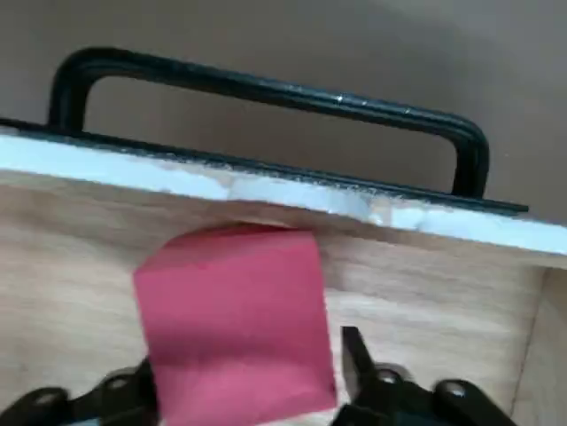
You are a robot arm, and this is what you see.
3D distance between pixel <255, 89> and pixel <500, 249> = 10.4 centimeters.
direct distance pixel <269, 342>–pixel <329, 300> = 8.1 centimeters.
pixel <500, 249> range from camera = 11.6 centimeters.
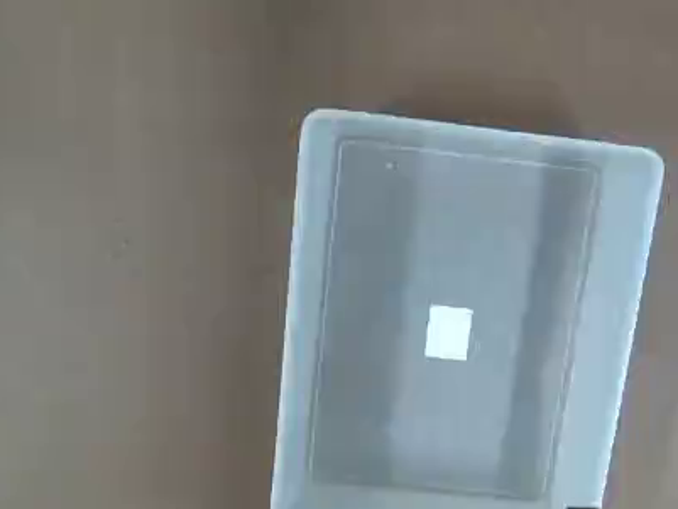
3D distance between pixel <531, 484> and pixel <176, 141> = 41.6 centimeters.
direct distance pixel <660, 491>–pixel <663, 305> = 16.9 centimeters.
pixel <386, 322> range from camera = 54.6 centimeters.
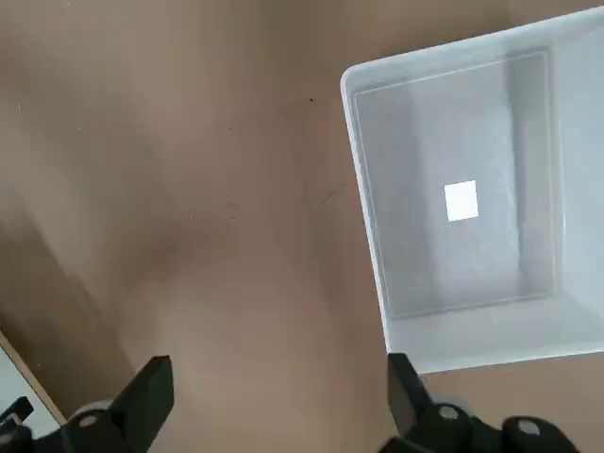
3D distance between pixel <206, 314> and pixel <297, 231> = 18.0 centimeters.
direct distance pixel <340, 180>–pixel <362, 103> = 9.3 centimeters.
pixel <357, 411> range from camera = 53.5 centimeters.
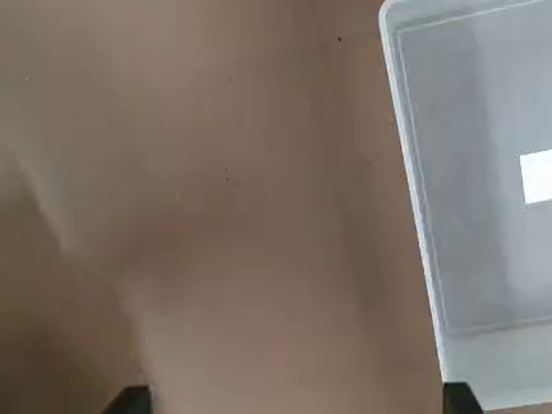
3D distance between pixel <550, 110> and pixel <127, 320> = 45.8 centimeters.
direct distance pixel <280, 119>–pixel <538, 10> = 23.4 centimeters.
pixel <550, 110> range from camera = 40.1 centimeters.
